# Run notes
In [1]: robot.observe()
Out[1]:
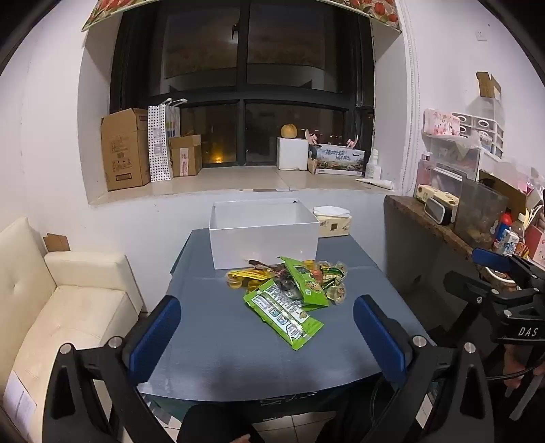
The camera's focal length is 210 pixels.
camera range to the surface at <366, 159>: 108.0 centimetres
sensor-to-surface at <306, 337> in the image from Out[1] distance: 35.1 centimetres
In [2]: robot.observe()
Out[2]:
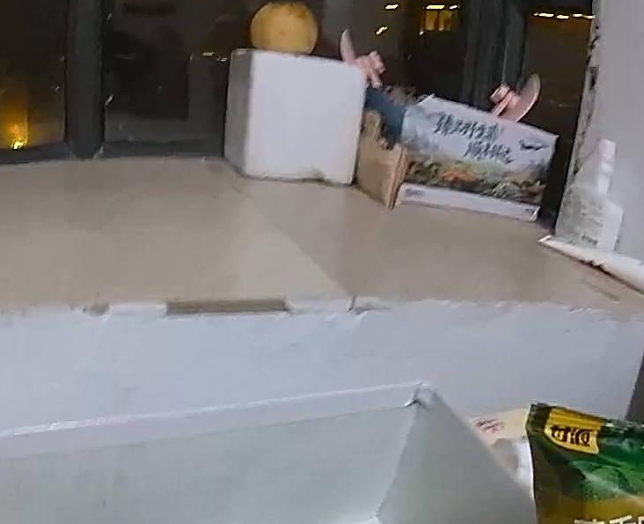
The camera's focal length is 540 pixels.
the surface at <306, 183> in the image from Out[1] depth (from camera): 88.2 centimetres
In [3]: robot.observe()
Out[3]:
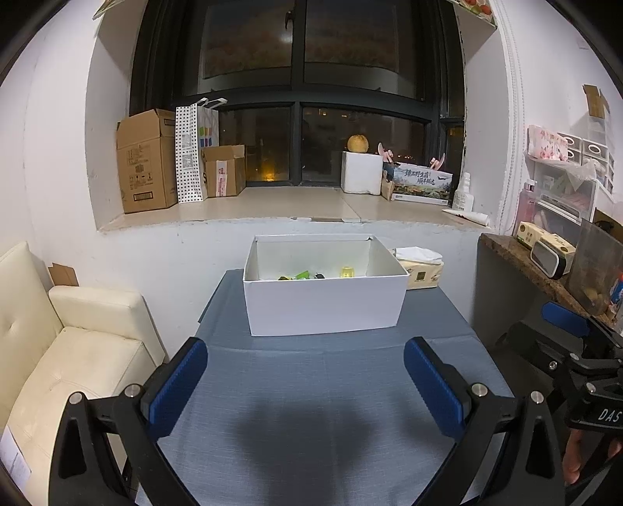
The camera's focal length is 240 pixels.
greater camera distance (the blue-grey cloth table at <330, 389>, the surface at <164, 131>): the surface at <164, 131>
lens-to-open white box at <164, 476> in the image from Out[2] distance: 26.3 centimetres
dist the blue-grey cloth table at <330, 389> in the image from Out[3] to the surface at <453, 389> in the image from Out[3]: 29.7 centimetres
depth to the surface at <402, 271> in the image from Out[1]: 112.4 centimetres
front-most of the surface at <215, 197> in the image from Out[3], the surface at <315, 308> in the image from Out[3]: the surface at <315, 308> in the image from Out[3]
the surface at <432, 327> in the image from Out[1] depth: 94.8 centimetres
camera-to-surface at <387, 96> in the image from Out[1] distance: 77.9 centimetres
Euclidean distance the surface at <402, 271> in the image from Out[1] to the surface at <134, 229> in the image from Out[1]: 149.4 centimetres
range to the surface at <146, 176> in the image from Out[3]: 70.6 centimetres
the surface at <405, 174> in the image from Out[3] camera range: 88.0 centimetres
